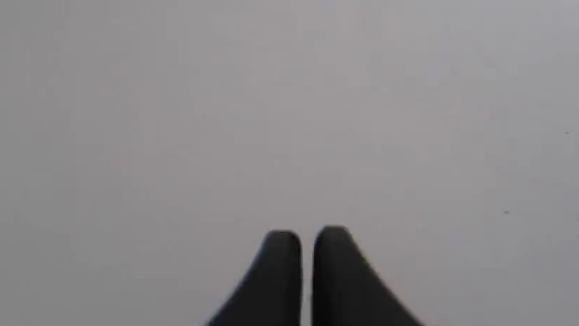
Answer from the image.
### What's the camera's distance to the spot at pixel (573, 236)? (Unit: inches) Number only.
9.0

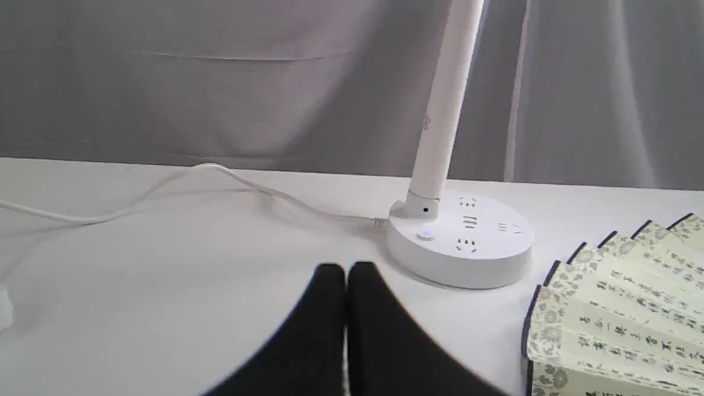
### What's the camera's distance to the spot at pixel (651, 129)? (Unit: inches) Number only.
55.2

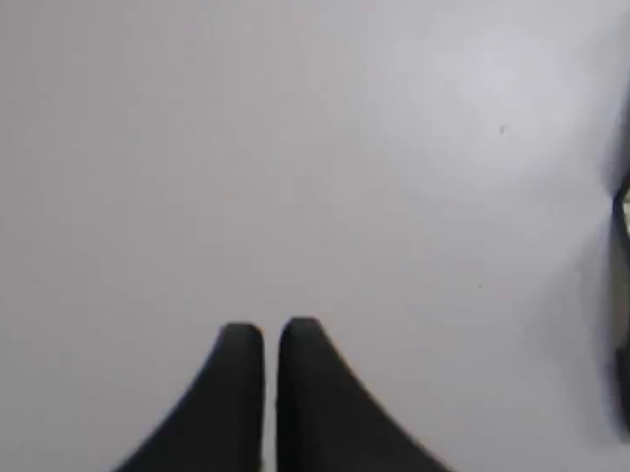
### What's the camera's distance to the spot at pixel (327, 264)? (Unit: inches) Number only.
12.6

